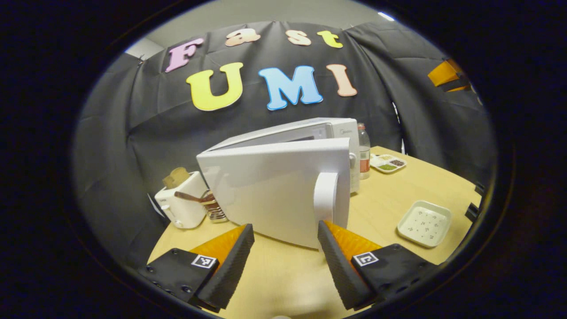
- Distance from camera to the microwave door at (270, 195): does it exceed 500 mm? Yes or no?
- No.
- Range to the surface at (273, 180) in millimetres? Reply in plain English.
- From the viewpoint of this photo, the surface at (273, 180) is 211 mm away.
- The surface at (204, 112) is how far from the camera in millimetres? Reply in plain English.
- The distance between the lens and the surface at (204, 112) is 667 mm.
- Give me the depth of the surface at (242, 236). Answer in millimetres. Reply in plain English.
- The surface at (242, 236) is at a depth of 111 mm.
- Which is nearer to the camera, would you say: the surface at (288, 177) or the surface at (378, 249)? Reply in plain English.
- Out of the surface at (288, 177) and the surface at (378, 249), closest to the camera is the surface at (378, 249).
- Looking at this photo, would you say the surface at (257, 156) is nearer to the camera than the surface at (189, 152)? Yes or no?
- Yes.
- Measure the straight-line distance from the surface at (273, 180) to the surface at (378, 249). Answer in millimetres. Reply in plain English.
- Going straight from the surface at (273, 180) to the surface at (378, 249) covers 172 mm.
